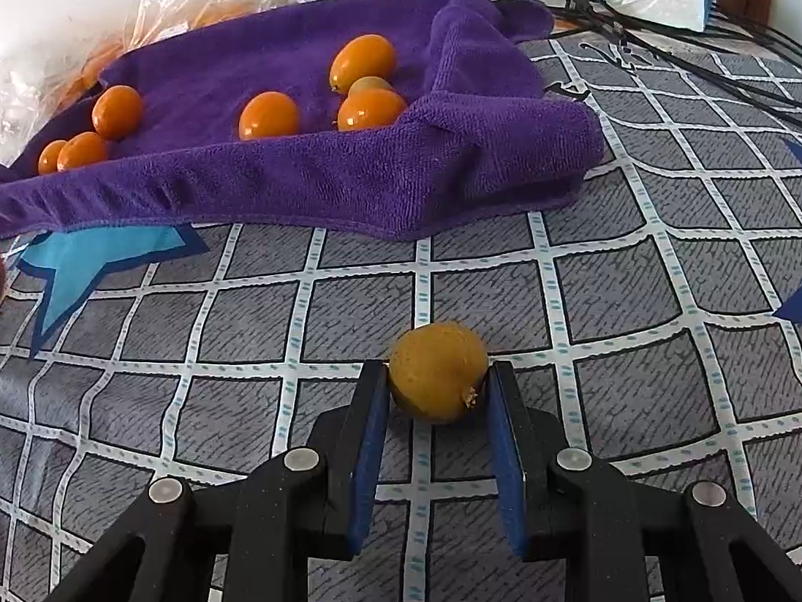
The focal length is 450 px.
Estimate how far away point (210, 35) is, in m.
0.318
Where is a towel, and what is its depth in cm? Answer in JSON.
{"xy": [479, 143], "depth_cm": 14.8}
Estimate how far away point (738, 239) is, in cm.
14.4
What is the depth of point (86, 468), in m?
0.111
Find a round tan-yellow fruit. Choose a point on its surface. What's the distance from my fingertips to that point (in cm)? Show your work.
Where the fingertips would meet: pixel (441, 383), depth: about 12.9 cm
Round tan-yellow fruit: pixel (438, 363), depth: about 10.6 cm
Forward = object depth - fingertip depth = 10.6 - 12.9 = -2.3 cm
Right of the fingertips: about -0.1 cm
Down from the fingertips: about -1.2 cm
Distance = sqrt(forward^2 + right^2 + down^2) = sqrt((-2.3)^2 + (-0.1)^2 + (-1.2)^2) = 2.6 cm
